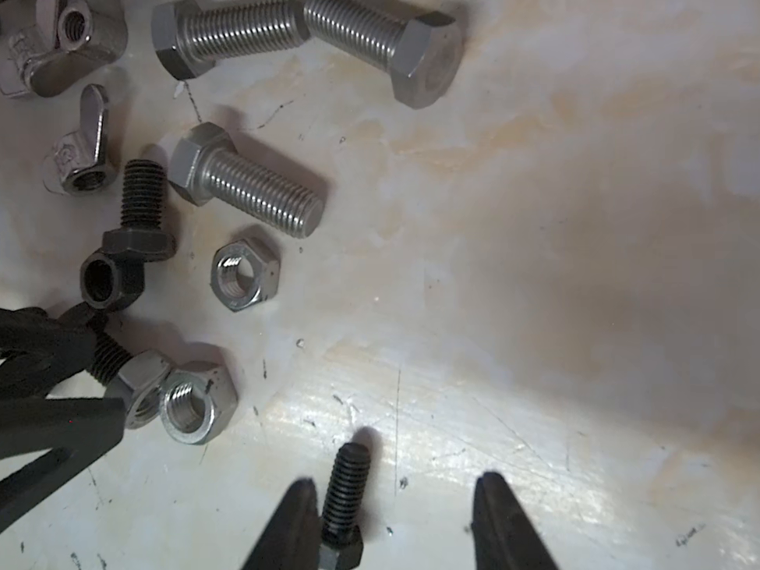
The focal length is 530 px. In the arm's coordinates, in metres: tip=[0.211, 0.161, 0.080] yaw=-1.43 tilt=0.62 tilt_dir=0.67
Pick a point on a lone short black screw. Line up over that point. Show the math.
Lone short black screw: at (344, 513)
Going straight down, the gripper lands at: (484, 405)
Gap right in the image ≈ -0.042 m
Gap up in the image ≈ -0.033 m
Image right, in the arm's axes = (cos(yaw), sin(yaw)) = (cos(-1.43), sin(-1.43)) = (0.140, -0.990)
Image up, in the arm's axes = (-sin(yaw), cos(yaw)) = (0.990, 0.140)
Move = gap right · image right + gap up · image up = -0.042 · (0.140, -0.990) + (-0.033) · (0.990, 0.140) = (-0.039, 0.037) m
Target = tip + move = (0.211, 0.161) + (-0.039, 0.037) = (0.172, 0.198) m
Distance to move = √((-0.039)² + 0.037²) = 0.054 m
Lined up to begin with (within 0.02 m)? 0.054 ≥ 0.02, so no
